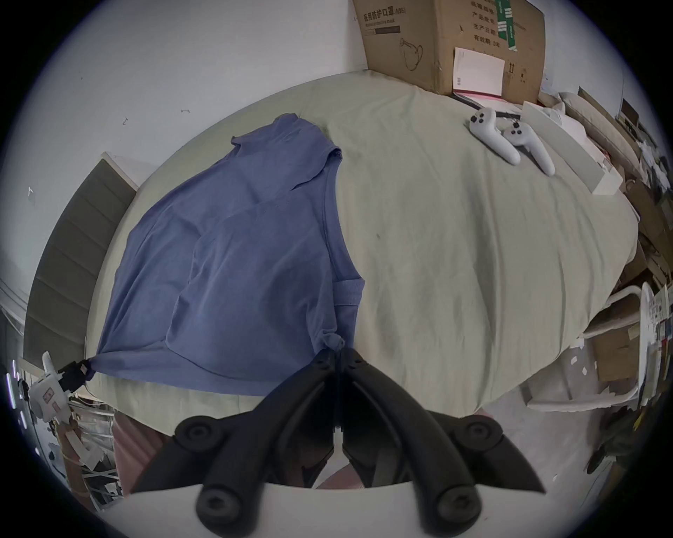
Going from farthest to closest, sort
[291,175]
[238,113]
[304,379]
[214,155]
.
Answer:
1. [238,113]
2. [214,155]
3. [291,175]
4. [304,379]

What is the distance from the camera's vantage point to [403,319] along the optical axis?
151 millimetres

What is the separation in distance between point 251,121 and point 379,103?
0.406 m

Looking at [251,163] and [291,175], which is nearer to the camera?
[291,175]

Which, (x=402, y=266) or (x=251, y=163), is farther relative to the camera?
(x=251, y=163)

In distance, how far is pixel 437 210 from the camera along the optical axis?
189mm

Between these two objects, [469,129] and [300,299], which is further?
[469,129]

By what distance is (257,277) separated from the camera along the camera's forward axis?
6.86 inches

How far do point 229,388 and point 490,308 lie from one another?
0.243 m

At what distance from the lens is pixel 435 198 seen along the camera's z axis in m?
0.196

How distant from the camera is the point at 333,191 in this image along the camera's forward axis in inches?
8.86

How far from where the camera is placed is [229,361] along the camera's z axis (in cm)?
15.0

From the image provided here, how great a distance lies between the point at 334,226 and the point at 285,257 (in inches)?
2.34

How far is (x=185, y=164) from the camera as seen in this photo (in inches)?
19.42

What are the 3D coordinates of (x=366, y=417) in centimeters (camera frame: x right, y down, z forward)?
(1.2, 5.8, 6.4)

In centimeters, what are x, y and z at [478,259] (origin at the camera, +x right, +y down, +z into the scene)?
(13.4, -1.0, 15.6)

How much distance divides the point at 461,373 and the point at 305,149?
34.4cm

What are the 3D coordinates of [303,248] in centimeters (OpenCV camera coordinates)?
(-3.1, -1.9, 18.5)

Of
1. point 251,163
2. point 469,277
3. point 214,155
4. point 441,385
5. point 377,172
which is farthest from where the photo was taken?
point 214,155

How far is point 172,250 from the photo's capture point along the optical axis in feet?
0.857

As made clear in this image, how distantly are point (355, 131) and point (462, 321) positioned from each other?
0.333 metres

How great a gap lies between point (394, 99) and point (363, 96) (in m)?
0.092

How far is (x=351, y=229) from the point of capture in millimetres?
199
